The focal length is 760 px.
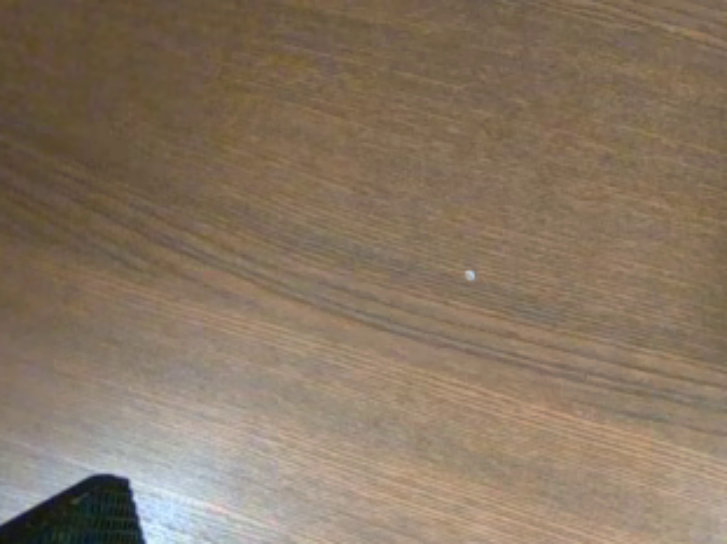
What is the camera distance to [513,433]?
1.141 feet

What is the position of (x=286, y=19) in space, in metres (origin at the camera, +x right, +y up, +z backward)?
(-0.036, 0.122, -0.376)

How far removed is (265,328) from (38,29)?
0.193 m

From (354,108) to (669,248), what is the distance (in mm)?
162

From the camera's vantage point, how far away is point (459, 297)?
0.354 m

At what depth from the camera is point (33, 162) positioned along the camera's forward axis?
0.417m

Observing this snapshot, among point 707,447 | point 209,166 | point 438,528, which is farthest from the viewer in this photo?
point 209,166

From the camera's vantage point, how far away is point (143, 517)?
0.403 meters

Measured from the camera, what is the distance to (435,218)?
35.6cm

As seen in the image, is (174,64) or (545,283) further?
(174,64)

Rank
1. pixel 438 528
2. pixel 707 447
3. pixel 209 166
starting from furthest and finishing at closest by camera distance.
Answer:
pixel 209 166 → pixel 438 528 → pixel 707 447

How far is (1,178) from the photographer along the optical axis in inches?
16.62

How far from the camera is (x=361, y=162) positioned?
1.202ft

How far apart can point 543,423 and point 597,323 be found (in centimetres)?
5.3

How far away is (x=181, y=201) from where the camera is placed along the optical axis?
39.4 cm

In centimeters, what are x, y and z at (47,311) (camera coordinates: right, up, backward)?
(-15.5, -1.9, -41.6)

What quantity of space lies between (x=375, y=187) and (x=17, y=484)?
0.237 meters

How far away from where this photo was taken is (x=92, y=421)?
16.15 inches

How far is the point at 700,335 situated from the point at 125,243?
28.1 cm

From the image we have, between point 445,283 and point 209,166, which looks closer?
point 445,283

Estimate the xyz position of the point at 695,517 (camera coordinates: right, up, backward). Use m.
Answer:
(0.149, -0.111, -0.324)

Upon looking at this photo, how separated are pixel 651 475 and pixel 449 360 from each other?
0.106 meters

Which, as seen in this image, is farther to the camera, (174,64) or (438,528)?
(174,64)
